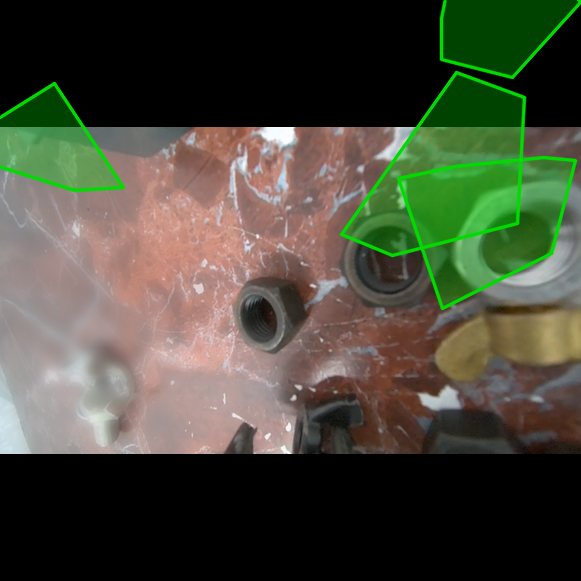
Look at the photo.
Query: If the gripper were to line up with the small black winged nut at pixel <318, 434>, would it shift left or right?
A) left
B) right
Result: B)
